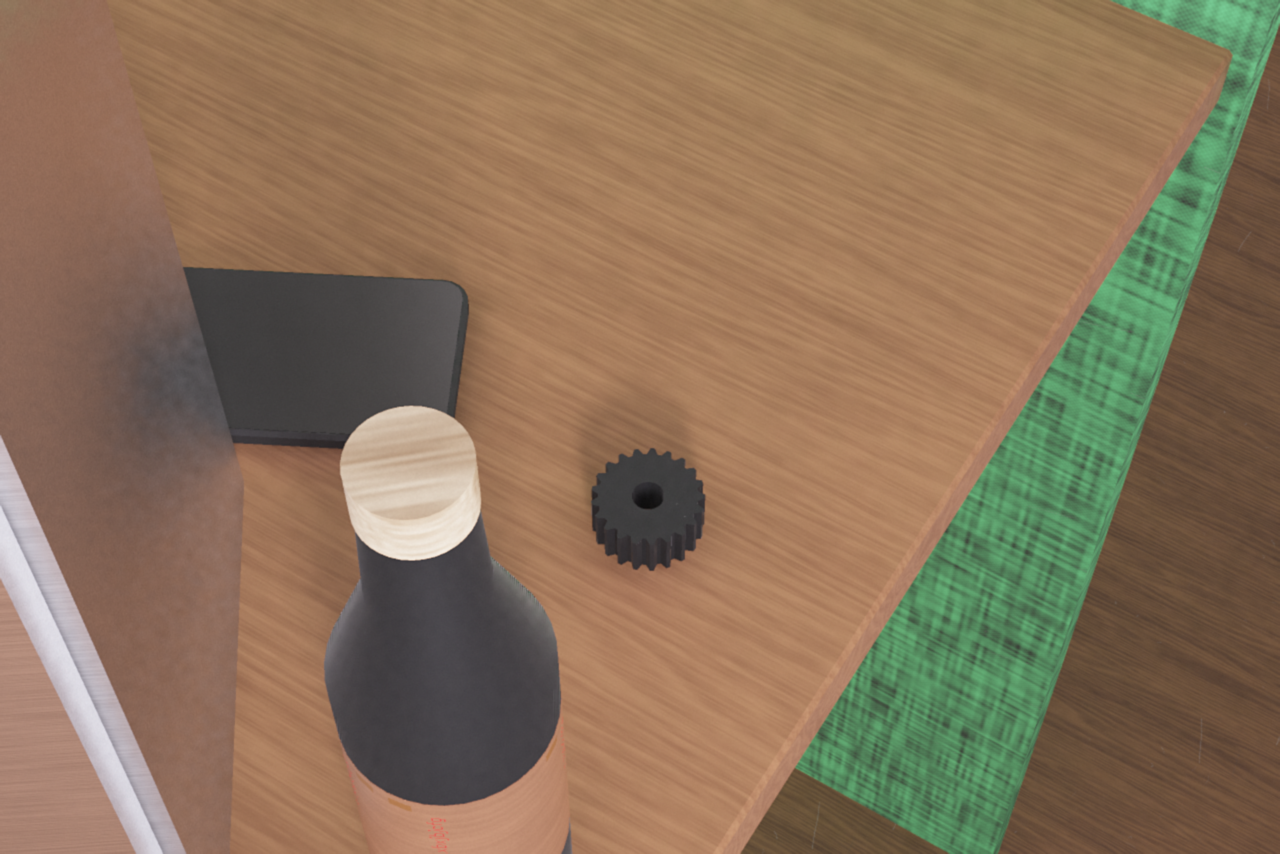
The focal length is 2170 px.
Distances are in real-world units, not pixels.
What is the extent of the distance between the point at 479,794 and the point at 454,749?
25 millimetres

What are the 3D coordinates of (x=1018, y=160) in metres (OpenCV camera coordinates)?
(0.145, -0.102, 0.831)

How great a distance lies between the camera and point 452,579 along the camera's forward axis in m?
0.50

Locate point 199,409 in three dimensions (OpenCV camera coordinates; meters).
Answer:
(-0.135, -0.005, 0.666)

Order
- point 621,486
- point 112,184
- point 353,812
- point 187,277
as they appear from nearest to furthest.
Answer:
point 112,184 → point 353,812 → point 621,486 → point 187,277

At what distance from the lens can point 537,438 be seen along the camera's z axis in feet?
2.49

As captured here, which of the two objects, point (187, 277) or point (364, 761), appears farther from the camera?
point (187, 277)

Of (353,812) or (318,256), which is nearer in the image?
(353,812)

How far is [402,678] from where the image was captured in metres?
0.52

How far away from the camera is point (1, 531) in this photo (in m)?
0.45

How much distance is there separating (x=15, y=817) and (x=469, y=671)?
4.78 inches

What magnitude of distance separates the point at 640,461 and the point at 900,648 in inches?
26.44

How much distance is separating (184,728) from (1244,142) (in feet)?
4.98

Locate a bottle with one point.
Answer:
[441, 658]

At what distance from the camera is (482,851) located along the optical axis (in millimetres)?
586

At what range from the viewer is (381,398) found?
76.0 cm

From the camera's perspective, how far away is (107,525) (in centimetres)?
52.3

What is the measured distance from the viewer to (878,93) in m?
0.85
